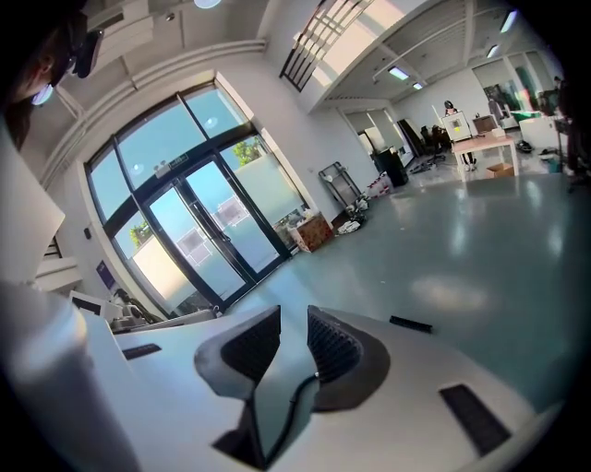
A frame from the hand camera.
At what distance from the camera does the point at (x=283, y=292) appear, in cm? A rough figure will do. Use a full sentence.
Looking through the camera, the point at (x=283, y=292) is about 184 centimeters away.
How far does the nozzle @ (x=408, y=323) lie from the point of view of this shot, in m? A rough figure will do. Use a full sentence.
The distance between the lens and the nozzle @ (x=408, y=323) is 0.62 meters.
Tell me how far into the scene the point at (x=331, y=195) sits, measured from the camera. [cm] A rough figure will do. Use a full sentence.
The point at (x=331, y=195) appears at a camera distance of 283 centimeters.
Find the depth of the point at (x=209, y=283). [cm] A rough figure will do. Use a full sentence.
From the viewpoint of this photo, the point at (x=209, y=283) is 225 centimeters away.
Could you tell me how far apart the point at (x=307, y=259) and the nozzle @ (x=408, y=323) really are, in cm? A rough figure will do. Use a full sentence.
The point at (x=307, y=259) and the nozzle @ (x=408, y=323) are 177 centimeters apart.
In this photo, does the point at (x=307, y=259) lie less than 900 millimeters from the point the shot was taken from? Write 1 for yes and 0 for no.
0
